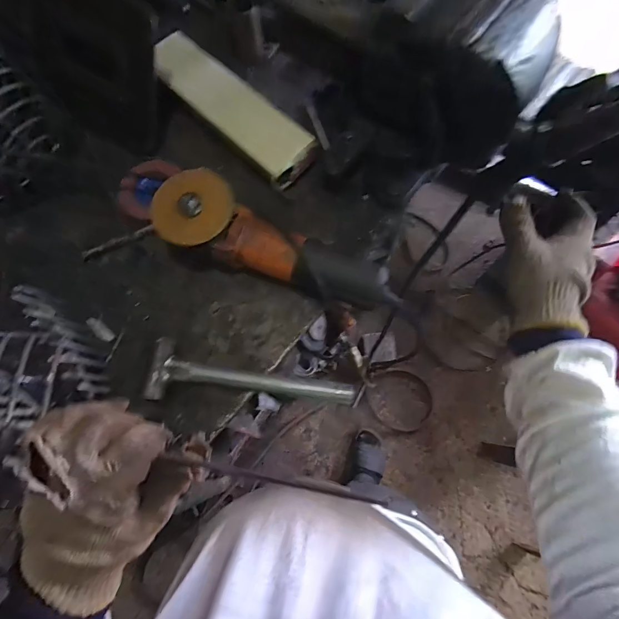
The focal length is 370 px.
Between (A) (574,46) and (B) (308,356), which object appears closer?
(A) (574,46)

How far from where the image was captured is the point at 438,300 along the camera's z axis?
147.1cm

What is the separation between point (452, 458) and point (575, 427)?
104.6 cm

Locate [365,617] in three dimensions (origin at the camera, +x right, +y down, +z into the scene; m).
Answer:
(0.034, 0.187, 0.227)

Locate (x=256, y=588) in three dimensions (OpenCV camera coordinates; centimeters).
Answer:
(-3.6, 19.0, 25.4)

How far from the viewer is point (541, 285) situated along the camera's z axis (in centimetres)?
34.4

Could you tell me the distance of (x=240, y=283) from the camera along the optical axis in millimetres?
489

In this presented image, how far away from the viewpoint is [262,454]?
1.231 meters

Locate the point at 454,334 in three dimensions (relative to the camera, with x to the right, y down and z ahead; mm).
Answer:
(517, 88, 1334)

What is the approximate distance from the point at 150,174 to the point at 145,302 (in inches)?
7.39

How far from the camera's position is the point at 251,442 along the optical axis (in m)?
1.237

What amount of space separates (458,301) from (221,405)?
119.7cm

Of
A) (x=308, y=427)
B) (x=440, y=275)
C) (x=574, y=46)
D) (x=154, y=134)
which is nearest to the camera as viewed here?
(x=154, y=134)

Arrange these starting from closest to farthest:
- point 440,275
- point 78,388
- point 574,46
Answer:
1. point 78,388
2. point 574,46
3. point 440,275

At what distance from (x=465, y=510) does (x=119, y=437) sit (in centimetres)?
127.8

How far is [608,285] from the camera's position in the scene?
1.125 m

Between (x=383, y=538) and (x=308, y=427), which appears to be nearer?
(x=383, y=538)

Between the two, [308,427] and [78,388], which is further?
[308,427]

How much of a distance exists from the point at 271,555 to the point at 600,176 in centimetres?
144.5

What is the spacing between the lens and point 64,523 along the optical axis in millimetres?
237

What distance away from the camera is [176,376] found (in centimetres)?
43.8

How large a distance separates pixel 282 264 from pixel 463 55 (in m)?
0.267

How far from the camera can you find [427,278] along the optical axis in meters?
1.495
